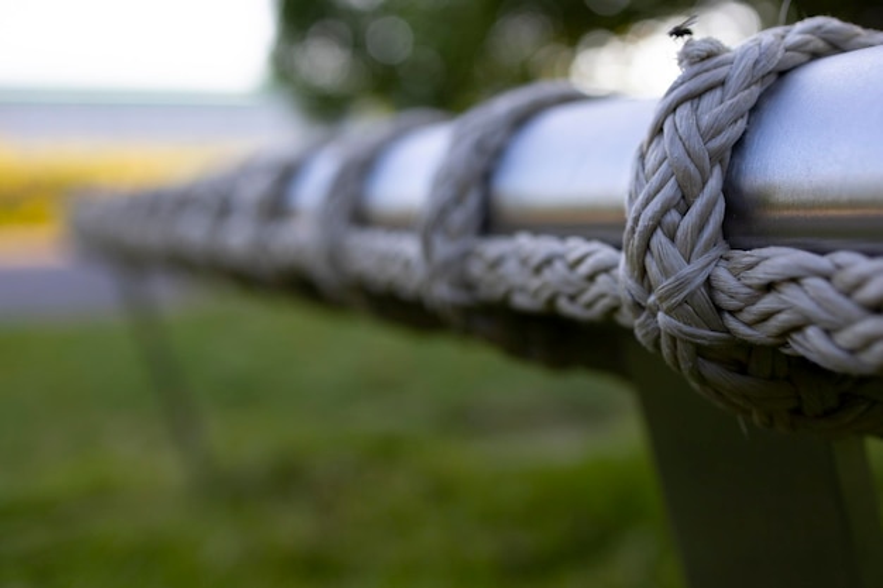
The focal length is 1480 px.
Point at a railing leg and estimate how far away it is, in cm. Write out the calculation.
Pixel: (164, 374)
Endpoints: (122, 267), (206, 481)
Span in the image = √((206 - 122)² + (481 - 267)²) = 230 px
Real span ≈ 34.0 cm
Distance from the camera = focal length × real span / span in the image = 1480 × 34.0 / 230 = 218.8 cm
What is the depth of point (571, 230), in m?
0.848
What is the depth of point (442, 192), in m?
0.912
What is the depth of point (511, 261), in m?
0.873
